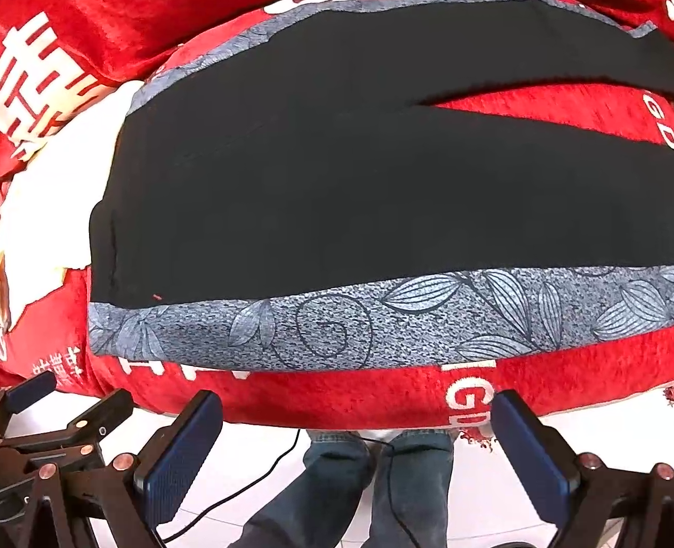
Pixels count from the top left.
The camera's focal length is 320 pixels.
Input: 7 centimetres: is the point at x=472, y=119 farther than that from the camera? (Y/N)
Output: Y.
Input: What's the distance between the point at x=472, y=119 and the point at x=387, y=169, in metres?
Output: Approximately 0.056 metres.
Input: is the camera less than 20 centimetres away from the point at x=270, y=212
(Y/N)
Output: Y.
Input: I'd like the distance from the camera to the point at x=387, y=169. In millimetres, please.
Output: Approximately 153 millimetres.
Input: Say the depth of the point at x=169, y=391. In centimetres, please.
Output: Approximately 22.0 centimetres.
